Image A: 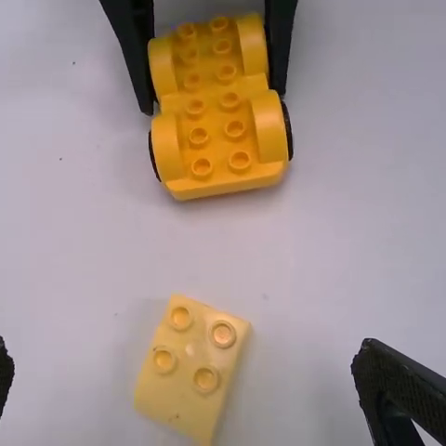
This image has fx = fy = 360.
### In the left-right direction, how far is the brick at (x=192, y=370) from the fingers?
Right: 0.4 cm.

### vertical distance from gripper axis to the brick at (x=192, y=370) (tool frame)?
Down: 3.0 cm.

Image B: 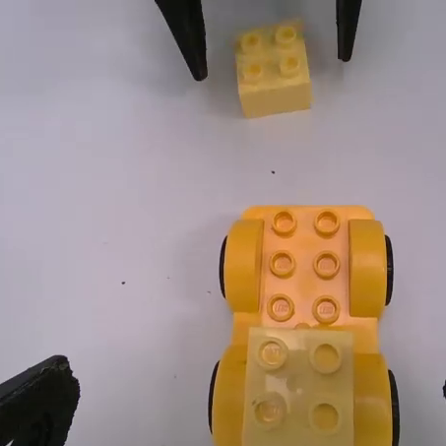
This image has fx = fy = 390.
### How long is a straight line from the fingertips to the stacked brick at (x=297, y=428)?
2.7 cm.

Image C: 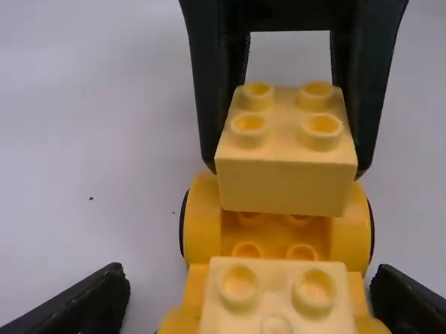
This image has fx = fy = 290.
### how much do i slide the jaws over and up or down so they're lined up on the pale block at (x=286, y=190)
Right: 0.9 cm / up: 3.6 cm.

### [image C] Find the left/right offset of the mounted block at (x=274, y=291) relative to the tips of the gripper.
Right: 0.6 cm.

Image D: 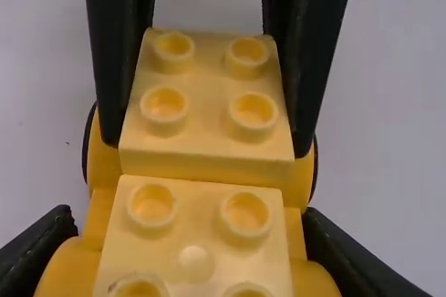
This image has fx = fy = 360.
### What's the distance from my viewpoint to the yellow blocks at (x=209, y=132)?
7.0 cm.

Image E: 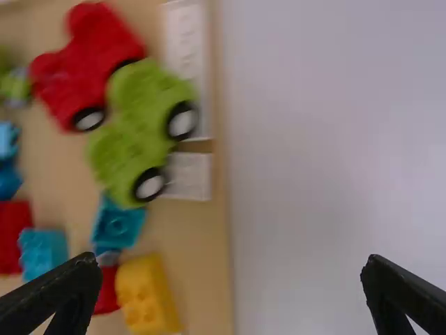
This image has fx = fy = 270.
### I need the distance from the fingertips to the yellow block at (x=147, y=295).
13.1 cm.

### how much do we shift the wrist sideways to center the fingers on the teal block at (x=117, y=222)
Left: 8.4 cm.

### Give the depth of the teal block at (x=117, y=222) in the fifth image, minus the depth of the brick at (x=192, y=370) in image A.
7.5 cm.

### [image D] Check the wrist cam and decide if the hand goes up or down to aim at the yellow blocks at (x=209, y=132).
Up.

